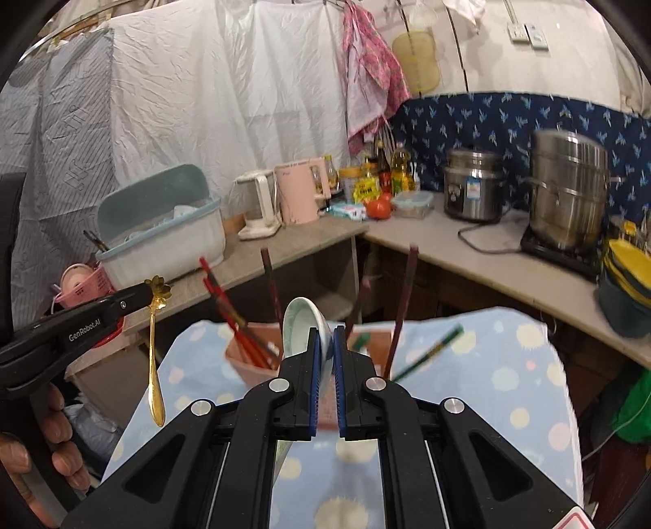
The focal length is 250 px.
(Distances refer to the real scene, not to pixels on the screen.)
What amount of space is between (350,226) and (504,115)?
0.820 meters

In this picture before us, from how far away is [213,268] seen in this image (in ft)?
2.288

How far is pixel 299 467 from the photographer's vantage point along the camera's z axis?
0.258m

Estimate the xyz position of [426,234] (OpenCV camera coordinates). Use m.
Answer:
(0.320, -0.127, 0.767)

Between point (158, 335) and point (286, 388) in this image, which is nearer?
point (286, 388)

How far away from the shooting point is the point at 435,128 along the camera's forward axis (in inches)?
39.50

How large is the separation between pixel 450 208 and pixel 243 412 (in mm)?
952

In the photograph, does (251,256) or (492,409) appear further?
(251,256)

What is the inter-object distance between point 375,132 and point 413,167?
0.304 metres

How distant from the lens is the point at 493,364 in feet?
1.051

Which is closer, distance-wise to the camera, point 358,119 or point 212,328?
point 212,328

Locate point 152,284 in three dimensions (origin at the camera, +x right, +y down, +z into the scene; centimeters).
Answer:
(-14.3, 0.9, 17.1)

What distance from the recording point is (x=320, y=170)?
0.852 metres

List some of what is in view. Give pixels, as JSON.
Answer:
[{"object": "gold spoon", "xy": [155, 366]}, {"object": "ceramic spoon", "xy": [303, 326]}]

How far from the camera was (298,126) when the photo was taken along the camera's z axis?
38.22 inches

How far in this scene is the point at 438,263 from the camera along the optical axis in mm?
627

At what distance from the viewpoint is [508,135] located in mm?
719

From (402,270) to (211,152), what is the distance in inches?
33.15
